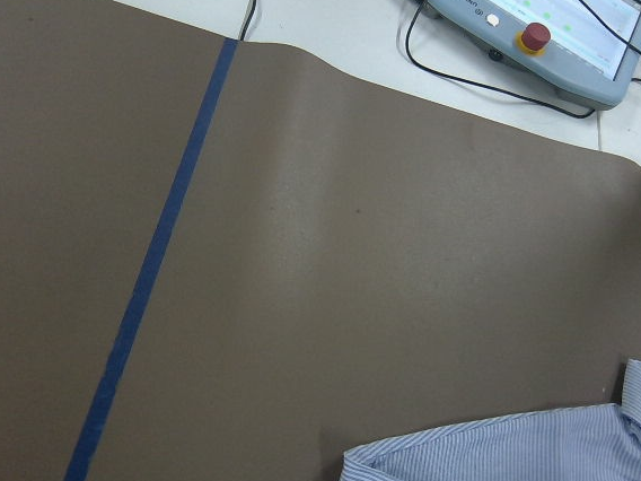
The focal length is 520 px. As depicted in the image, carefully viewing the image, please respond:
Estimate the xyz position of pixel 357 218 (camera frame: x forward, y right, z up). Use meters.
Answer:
(0.364, 0.025, 0.015)

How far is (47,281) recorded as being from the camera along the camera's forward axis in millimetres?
302

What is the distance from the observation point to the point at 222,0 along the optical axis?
55.3cm

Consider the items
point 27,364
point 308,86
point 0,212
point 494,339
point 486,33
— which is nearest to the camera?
point 27,364

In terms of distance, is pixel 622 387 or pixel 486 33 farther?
pixel 486 33

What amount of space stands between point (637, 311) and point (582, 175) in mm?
115

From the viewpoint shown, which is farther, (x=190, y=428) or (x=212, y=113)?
(x=212, y=113)

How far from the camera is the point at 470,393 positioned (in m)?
0.332

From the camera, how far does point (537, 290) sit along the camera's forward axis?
0.374 m

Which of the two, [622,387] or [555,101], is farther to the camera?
[555,101]

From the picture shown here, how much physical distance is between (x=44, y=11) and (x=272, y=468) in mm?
342

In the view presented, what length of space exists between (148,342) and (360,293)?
0.133 m

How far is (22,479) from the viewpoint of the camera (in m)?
0.262

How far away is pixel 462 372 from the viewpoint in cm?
33.7

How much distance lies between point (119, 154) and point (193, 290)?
0.104m

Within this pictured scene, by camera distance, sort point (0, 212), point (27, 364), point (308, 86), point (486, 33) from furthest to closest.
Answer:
point (486, 33)
point (308, 86)
point (0, 212)
point (27, 364)

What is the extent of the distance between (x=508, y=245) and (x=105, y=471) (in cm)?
29.6

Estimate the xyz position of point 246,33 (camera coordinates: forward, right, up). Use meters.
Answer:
(0.542, -0.076, 0.214)

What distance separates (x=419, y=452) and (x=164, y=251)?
19.5 centimetres

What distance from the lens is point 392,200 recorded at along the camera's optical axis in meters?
0.376

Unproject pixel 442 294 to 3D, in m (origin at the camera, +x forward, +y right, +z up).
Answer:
(0.356, 0.083, -0.037)

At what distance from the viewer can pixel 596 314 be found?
1.238ft

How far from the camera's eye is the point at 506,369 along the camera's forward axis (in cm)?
34.4
